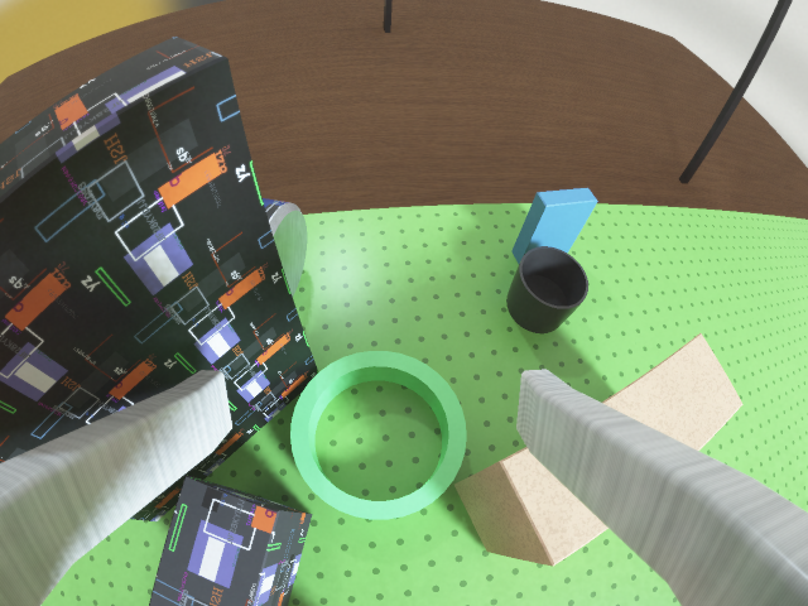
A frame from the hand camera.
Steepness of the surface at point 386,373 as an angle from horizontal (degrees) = 89
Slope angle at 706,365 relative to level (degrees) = 0
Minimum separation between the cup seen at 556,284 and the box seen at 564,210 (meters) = 0.012
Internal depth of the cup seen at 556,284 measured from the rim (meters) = 0.030
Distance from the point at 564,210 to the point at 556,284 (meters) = 0.058
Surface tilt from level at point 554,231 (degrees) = 90
